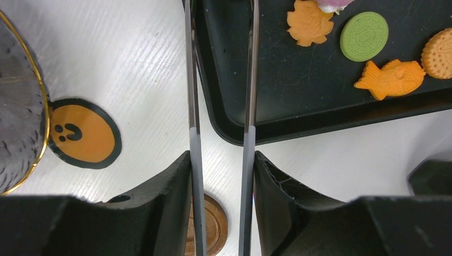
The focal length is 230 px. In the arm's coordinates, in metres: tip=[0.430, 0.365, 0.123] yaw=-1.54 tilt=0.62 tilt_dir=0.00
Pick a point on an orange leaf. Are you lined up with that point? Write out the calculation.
Orange leaf: pixel (309, 24)
Going straight down, the gripper lands at: (221, 121)
Offset right in the image ≈ 0.082 m
Offset up in the image ≈ 0.093 m
Image right, in the arm's axes = (cos(yaw), sin(yaw)) = (cos(-1.54), sin(-1.54)) = (0.031, -1.000)
Image up, in the arm's axes = (-sin(yaw), cos(yaw)) = (1.000, 0.031)
Move = offset right * image right + offset up * image up = 0.082 * (0.031, -1.000) + 0.093 * (1.000, 0.031) = (0.096, -0.079) m
Goal = tip + move = (0.430, 0.365) + (0.096, -0.079) = (0.526, 0.286) m
Distance to move = sqrt(0.096^2 + (-0.079)^2) = 0.124 m
Lined up (within 0.02 m)? 0.124 >= 0.02, so no
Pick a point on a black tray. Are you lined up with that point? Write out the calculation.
Black tray: pixel (277, 125)
Going straight down, the gripper lands at: (221, 121)
Offset right in the image ≈ 0.061 m
Offset up in the image ≈ -0.007 m
Image right, in the arm's axes = (cos(yaw), sin(yaw)) = (cos(-1.54), sin(-1.54)) = (0.031, -1.000)
Image up, in the arm's axes = (-sin(yaw), cos(yaw)) = (1.000, 0.031)
Move = offset right * image right + offset up * image up = 0.061 * (0.031, -1.000) + (-0.007) * (1.000, 0.031) = (-0.005, -0.061) m
Goal = tip + move = (0.430, 0.365) + (-0.005, -0.061) = (0.425, 0.304) m
Distance to move = sqrt((-0.005)^2 + (-0.061)^2) = 0.061 m
Lined up (within 0.02 m)? 0.061 >= 0.02, so no
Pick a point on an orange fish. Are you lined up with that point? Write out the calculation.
Orange fish: pixel (392, 79)
Going straight down, the gripper lands at: (221, 121)
Offset right in the image ≈ 0.168 m
Offset up in the image ≈ 0.042 m
Image right, in the arm's axes = (cos(yaw), sin(yaw)) = (cos(-1.54), sin(-1.54)) = (0.031, -1.000)
Image up, in the arm's axes = (-sin(yaw), cos(yaw)) = (1.000, 0.031)
Move = offset right * image right + offset up * image up = 0.168 * (0.031, -1.000) + 0.042 * (1.000, 0.031) = (0.047, -0.167) m
Goal = tip + move = (0.430, 0.365) + (0.047, -0.167) = (0.477, 0.198) m
Distance to move = sqrt(0.047^2 + (-0.167)^2) = 0.173 m
Lined up (within 0.02 m)? 0.173 >= 0.02, so no
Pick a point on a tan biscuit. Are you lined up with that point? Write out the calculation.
Tan biscuit: pixel (440, 53)
Going straight down, the gripper lands at: (221, 121)
Offset right in the image ≈ 0.211 m
Offset up in the image ≈ 0.066 m
Image right, in the arm's axes = (cos(yaw), sin(yaw)) = (cos(-1.54), sin(-1.54)) = (0.031, -1.000)
Image up, in the arm's axes = (-sin(yaw), cos(yaw)) = (1.000, 0.031)
Move = offset right * image right + offset up * image up = 0.211 * (0.031, -1.000) + 0.066 * (1.000, 0.031) = (0.073, -0.209) m
Goal = tip + move = (0.430, 0.365) + (0.073, -0.209) = (0.503, 0.156) m
Distance to move = sqrt(0.073^2 + (-0.209)^2) = 0.221 m
Lined up (within 0.02 m)? 0.221 >= 0.02, so no
